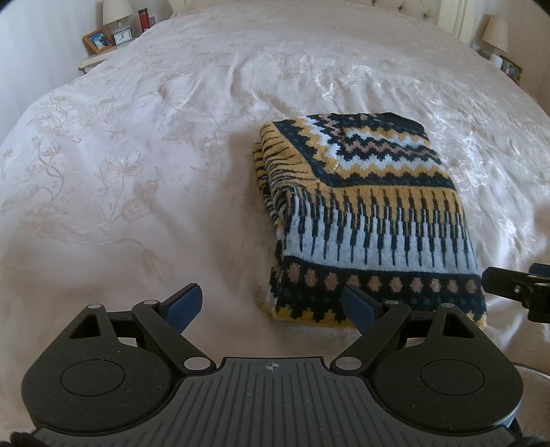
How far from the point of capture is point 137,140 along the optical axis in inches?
11.40

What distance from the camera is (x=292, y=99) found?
1.171 feet

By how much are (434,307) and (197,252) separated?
0.198 m

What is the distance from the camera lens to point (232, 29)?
62.5 cm

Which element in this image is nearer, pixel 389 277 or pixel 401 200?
pixel 389 277

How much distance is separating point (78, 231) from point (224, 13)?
103.2 cm

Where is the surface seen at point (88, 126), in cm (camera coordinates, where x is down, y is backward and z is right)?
(-16.8, -30.4, -29.0)

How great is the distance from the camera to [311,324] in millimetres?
171

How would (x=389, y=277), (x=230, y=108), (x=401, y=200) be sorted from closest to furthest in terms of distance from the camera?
1. (x=389, y=277)
2. (x=401, y=200)
3. (x=230, y=108)

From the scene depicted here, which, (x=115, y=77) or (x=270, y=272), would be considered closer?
(x=270, y=272)

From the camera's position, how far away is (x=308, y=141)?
240 millimetres

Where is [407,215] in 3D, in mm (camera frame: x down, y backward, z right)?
(-15, -190, 112)

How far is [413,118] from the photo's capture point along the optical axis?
1.097 ft

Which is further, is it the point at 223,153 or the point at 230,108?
the point at 230,108

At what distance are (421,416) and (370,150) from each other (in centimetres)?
24.2

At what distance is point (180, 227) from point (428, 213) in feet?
0.728

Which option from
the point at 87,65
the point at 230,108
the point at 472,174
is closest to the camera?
the point at 472,174

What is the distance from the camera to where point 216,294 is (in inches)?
7.71

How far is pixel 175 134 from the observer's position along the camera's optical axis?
29.6cm

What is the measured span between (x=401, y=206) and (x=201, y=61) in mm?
506

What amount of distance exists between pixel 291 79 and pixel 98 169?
34.2 cm

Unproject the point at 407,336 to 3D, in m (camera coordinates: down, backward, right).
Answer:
(0.039, -0.082, 0.051)

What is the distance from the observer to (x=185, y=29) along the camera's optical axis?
0.660 meters
